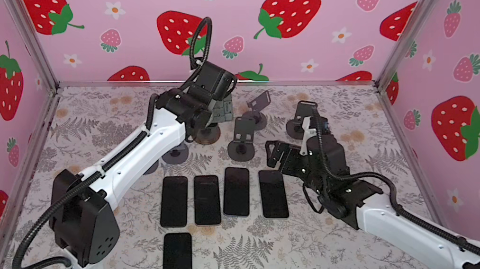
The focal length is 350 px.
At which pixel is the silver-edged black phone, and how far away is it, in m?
(274, 203), 0.937 m
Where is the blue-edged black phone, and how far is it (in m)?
(236, 178), 1.001 m
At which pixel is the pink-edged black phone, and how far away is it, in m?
(206, 197), 0.952 m
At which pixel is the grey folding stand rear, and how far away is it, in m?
(258, 103), 1.080 m
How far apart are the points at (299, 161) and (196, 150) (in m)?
0.381
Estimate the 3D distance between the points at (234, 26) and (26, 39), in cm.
65.4
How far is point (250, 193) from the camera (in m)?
0.955
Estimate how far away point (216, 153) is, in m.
1.052
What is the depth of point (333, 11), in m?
1.062
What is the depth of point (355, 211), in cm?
59.6
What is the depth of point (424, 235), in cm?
50.2
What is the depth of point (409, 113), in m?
1.125
